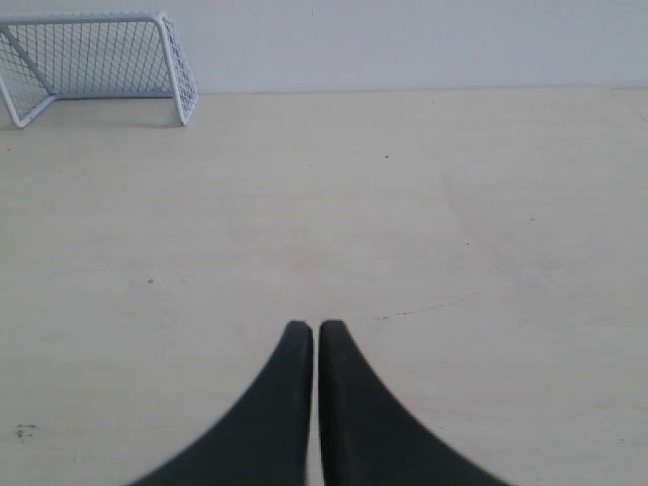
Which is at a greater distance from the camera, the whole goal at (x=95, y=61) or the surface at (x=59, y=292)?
the whole goal at (x=95, y=61)
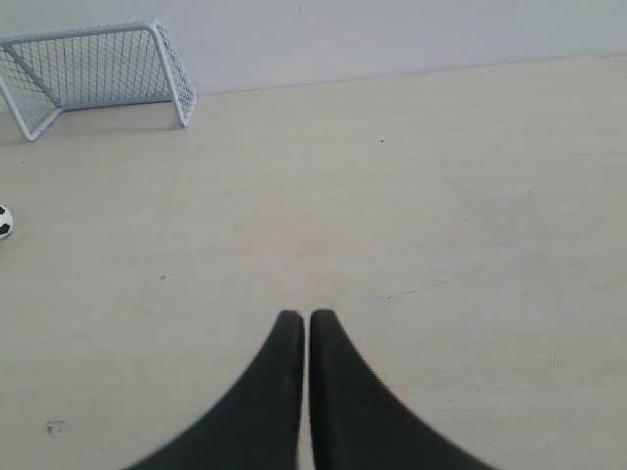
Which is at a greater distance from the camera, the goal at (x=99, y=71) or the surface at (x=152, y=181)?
the goal at (x=99, y=71)
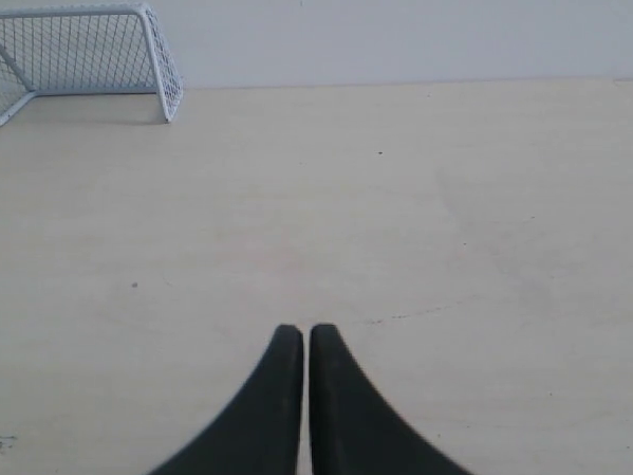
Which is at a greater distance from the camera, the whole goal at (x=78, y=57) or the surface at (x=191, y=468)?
the whole goal at (x=78, y=57)
